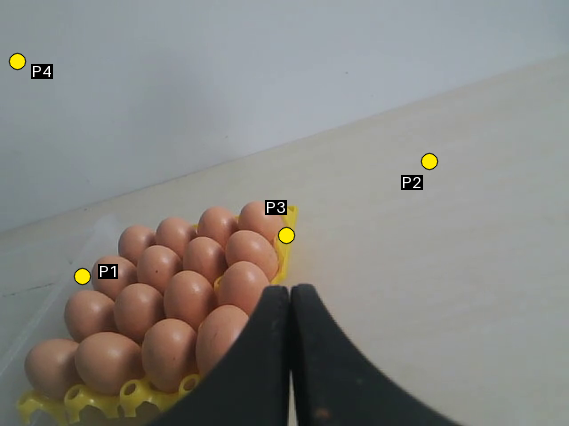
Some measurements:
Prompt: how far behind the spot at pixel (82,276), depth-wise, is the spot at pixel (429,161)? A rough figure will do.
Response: 91 mm.

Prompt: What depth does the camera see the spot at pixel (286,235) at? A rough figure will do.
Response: 419 mm.

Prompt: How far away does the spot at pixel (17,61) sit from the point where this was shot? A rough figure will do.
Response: 628 mm.

